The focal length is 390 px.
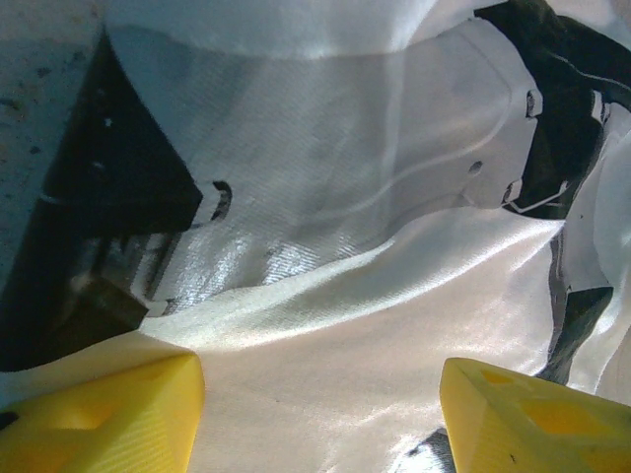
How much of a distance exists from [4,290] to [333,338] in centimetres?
7.3

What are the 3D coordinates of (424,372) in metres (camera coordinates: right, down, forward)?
(0.033, 0.042, 0.116)

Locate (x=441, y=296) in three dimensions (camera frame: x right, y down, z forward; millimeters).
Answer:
(35, 17, 107)

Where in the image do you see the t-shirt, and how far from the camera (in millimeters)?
(325, 325), 98 millimeters

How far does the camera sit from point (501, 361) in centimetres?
12.5

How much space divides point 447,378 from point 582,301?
8.7cm

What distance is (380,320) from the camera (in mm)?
106

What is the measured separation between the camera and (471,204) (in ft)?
0.320

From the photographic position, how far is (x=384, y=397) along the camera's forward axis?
114 millimetres

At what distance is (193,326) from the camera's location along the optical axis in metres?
0.081

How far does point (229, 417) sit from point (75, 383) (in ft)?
0.123

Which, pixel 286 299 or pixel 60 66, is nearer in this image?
pixel 60 66

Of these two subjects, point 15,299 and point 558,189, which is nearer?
point 15,299

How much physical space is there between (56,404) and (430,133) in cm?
9.4

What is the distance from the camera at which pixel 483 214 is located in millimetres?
99

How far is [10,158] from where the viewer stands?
0.065 meters

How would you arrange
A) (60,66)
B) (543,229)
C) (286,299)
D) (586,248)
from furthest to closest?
(586,248) > (543,229) > (286,299) > (60,66)

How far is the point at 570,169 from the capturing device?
10.5cm
